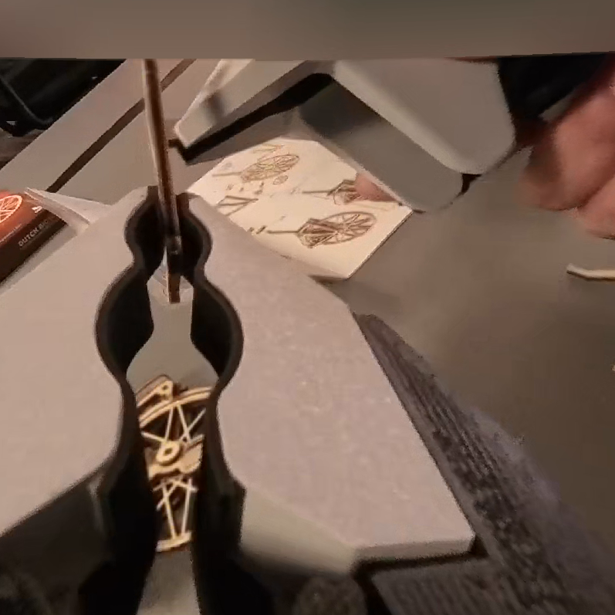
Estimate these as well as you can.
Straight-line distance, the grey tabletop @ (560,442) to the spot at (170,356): 15.5 cm.
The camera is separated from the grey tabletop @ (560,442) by 19.1 cm.
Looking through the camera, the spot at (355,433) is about 8.1 cm away.
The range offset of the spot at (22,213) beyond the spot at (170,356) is 15.3 cm.
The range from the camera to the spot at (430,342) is 23.2 cm.
